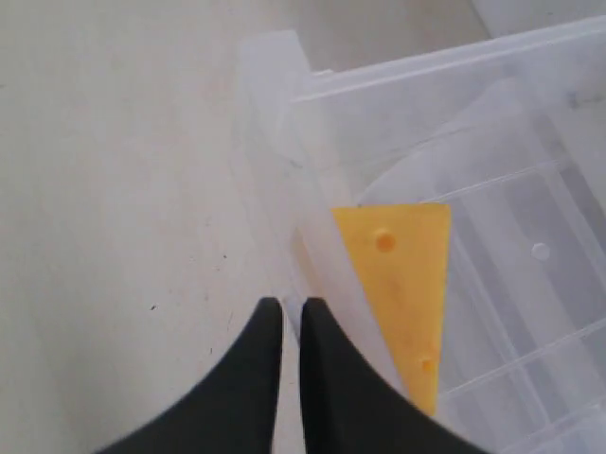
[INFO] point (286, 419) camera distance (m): 0.27
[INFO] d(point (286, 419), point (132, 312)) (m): 0.11
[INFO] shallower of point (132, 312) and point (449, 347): point (132, 312)
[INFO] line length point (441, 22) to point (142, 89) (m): 0.32
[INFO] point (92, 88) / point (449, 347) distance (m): 0.29
